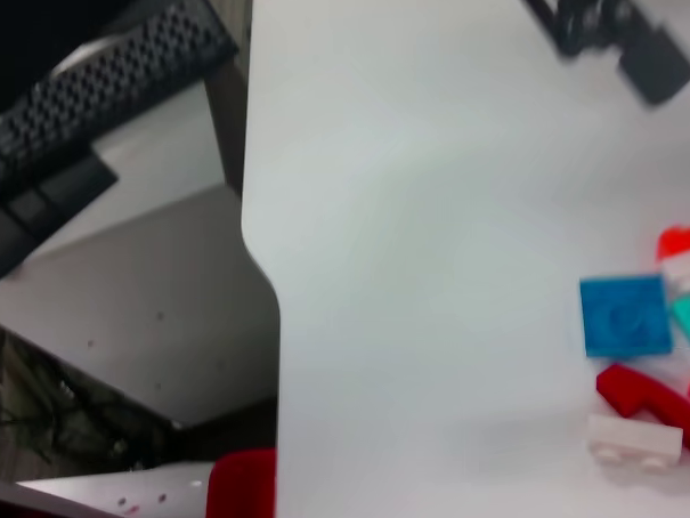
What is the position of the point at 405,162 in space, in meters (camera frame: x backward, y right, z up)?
(-0.362, 0.032, 0.051)

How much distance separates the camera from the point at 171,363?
0.928 meters

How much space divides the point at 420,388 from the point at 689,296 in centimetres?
11.4

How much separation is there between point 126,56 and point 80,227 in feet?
0.690

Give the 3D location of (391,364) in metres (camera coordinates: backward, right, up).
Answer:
(-0.307, 0.021, -0.047)

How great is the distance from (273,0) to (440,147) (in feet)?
0.602

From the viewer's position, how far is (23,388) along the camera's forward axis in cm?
115.2

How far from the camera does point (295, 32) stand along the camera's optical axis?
441 mm

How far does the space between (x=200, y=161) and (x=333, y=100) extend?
329 mm

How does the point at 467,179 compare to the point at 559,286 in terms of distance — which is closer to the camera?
the point at 559,286

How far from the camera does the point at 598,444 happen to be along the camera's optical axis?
25.6 centimetres

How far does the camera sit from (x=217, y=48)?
74.3 cm

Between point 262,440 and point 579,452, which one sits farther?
point 262,440

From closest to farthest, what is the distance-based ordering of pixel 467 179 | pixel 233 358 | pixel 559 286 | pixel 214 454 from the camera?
pixel 559 286 → pixel 467 179 → pixel 233 358 → pixel 214 454

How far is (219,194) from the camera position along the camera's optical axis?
687 mm

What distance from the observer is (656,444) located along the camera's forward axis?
0.807ft

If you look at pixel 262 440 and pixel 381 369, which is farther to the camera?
pixel 262 440

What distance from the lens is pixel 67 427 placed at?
1.109 metres

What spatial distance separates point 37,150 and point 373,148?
507 millimetres

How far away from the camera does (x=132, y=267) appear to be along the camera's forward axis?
75.0 centimetres

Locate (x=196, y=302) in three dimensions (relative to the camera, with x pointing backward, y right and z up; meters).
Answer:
(-0.827, -0.177, -0.052)

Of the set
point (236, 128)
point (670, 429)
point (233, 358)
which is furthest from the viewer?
point (233, 358)

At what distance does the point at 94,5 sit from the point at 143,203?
0.196 m
